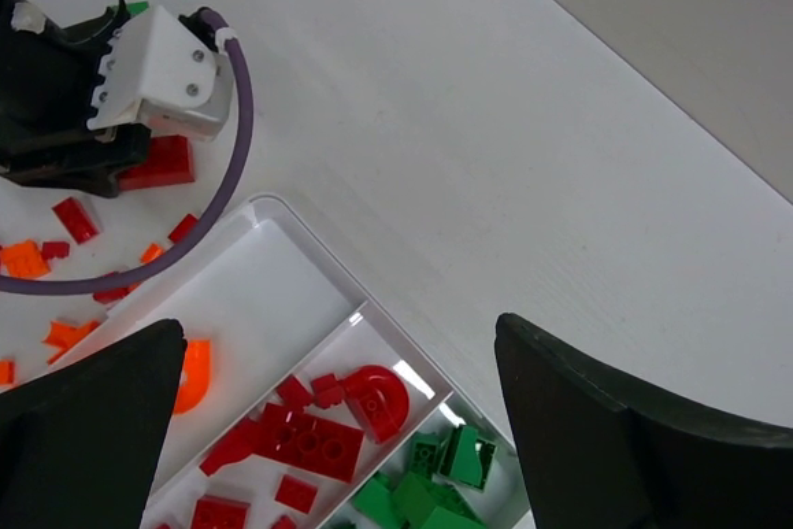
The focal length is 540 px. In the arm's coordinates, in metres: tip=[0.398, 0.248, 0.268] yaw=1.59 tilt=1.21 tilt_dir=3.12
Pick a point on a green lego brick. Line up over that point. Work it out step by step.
Green lego brick: at (434, 509)
Going straight down, the gripper lands at: (318, 395)
Offset right in the picture ~ 0.063 m
Offset up in the picture ~ -0.064 m
Picture right, in the arm's axes = (cos(yaw), sin(yaw)) = (cos(1.59), sin(1.59)) = (-0.019, 1.000)
Picture up, in the arm's axes = (-sin(yaw), cos(yaw)) = (-1.000, -0.019)
Move = offset right * picture right + offset up * picture up = 0.063 * (-0.019, 1.000) + (-0.064) * (-1.000, -0.019) = (0.063, 0.064) m
Target = tip + move = (0.398, 0.248) + (0.063, 0.064) = (0.461, 0.312) m
Length of the move = sqrt(0.063**2 + 0.064**2) = 0.090 m
Lined up before moving (within 0.02 m)? 0.090 >= 0.02, so no
